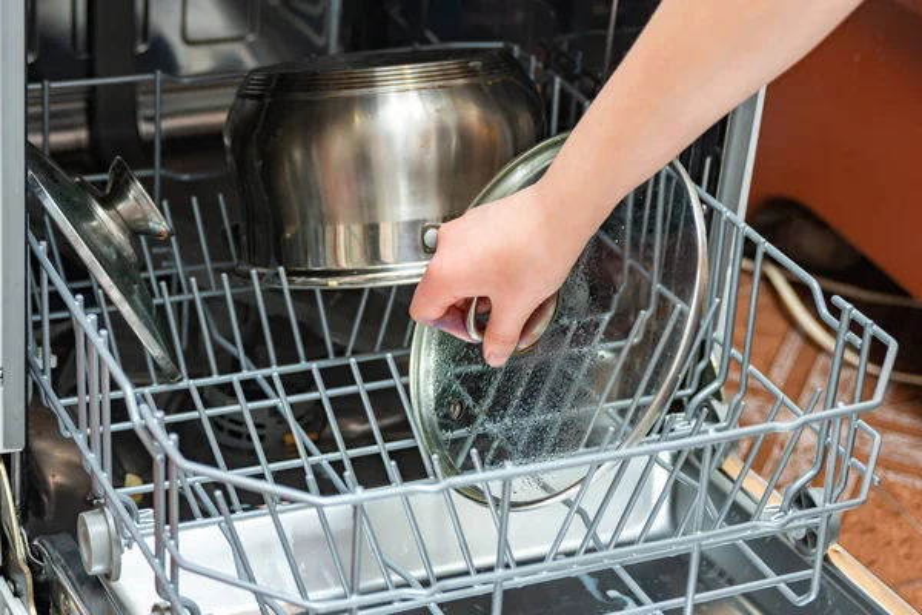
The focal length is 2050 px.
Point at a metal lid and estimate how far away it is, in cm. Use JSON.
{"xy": [577, 351], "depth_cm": 130.1}
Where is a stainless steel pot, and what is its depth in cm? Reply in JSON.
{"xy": [369, 157], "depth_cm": 139.4}
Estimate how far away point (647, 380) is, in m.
1.300
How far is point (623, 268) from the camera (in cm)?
133.1
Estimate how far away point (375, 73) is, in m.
1.402
